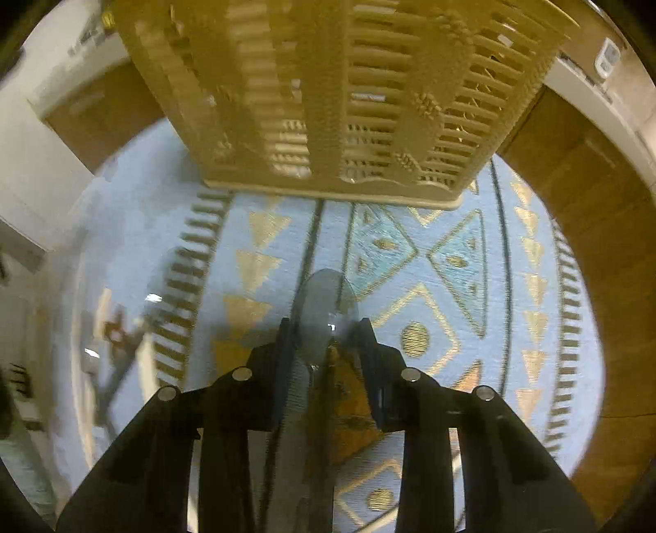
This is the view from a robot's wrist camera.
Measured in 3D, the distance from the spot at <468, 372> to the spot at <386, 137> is 13.4 centimeters.
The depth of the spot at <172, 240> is 15.0 centimeters.
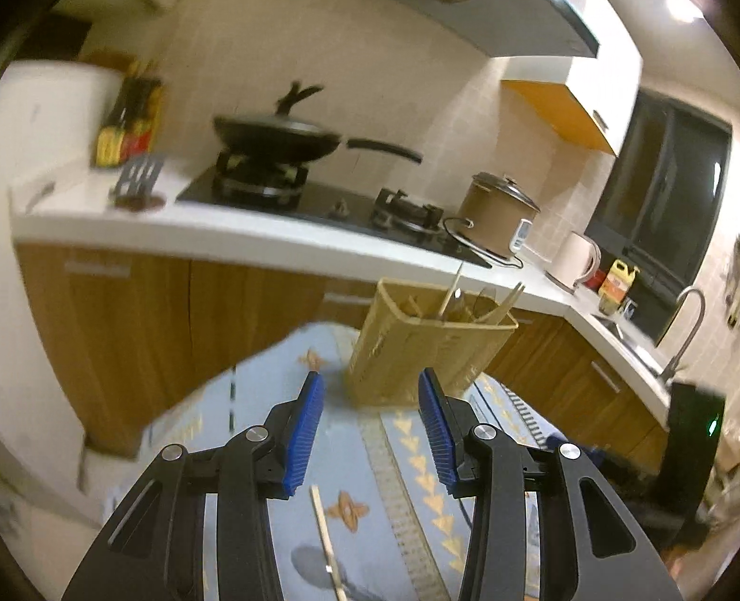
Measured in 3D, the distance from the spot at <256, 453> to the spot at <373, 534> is 22.8 centimeters.
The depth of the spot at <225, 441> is 24.0 centimeters.
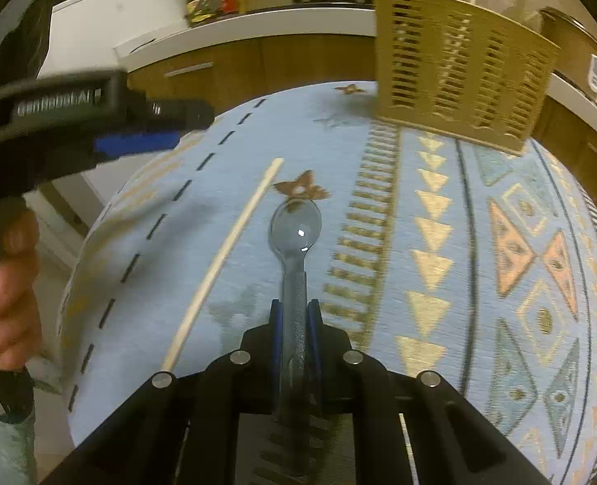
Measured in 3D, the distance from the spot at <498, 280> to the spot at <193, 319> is 19.2 centimeters.
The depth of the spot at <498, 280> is 12.3 centimeters.
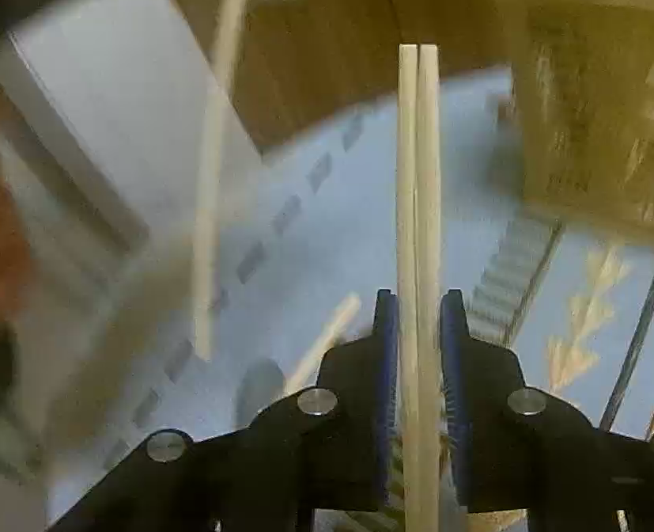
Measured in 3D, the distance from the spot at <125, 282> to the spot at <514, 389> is 33.5 centimeters.
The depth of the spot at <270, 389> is 25.5 centimeters.
